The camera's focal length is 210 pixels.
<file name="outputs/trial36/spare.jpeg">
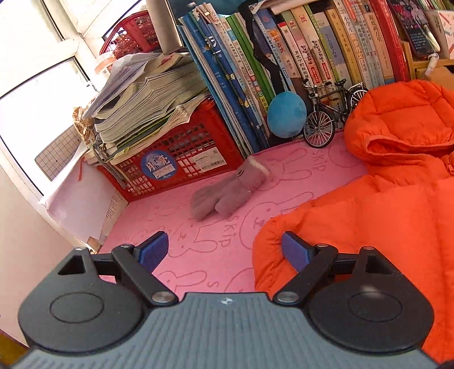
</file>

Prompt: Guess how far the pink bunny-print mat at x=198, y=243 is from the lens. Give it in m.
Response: 0.298

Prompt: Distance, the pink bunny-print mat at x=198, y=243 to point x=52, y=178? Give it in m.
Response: 0.419

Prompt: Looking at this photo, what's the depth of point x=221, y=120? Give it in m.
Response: 0.361

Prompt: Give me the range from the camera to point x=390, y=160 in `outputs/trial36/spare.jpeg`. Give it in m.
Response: 0.184

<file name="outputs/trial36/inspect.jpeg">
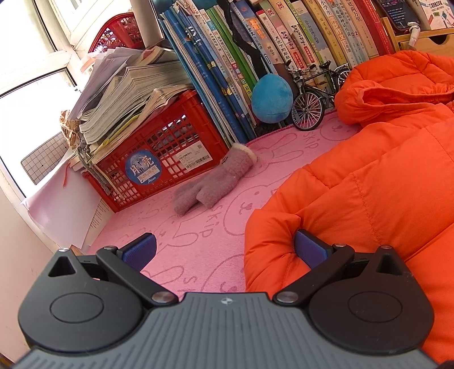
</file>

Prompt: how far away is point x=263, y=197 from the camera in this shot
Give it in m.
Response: 0.229

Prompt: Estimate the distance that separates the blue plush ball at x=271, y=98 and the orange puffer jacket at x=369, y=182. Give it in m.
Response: 0.215

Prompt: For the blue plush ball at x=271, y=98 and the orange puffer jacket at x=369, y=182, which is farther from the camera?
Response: blue plush ball

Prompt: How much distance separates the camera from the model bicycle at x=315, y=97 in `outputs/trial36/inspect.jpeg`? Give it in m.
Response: 0.284

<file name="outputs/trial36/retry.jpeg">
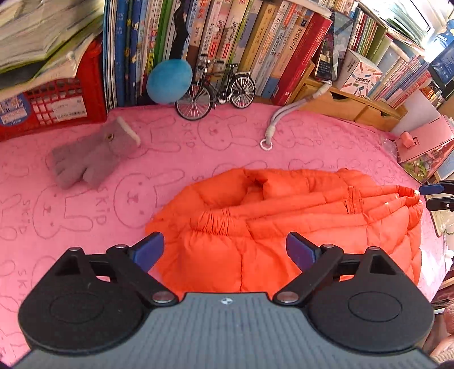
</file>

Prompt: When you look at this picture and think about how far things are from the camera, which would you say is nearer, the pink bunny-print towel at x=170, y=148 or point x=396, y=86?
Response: pink bunny-print towel at x=170, y=148

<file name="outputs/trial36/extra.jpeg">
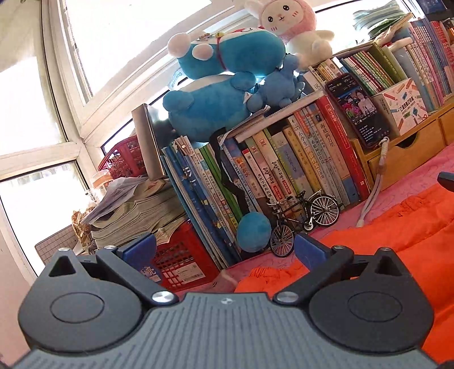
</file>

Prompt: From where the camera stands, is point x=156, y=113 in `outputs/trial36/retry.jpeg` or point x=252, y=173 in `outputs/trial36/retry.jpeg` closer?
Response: point x=252, y=173 in `outputs/trial36/retry.jpeg`

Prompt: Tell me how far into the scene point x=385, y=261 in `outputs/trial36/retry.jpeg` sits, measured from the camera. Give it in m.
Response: 0.072

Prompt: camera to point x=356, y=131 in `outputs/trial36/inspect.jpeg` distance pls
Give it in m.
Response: 0.227

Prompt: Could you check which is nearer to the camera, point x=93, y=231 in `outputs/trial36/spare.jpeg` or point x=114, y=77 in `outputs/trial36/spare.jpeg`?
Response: point x=114, y=77 in `outputs/trial36/spare.jpeg`

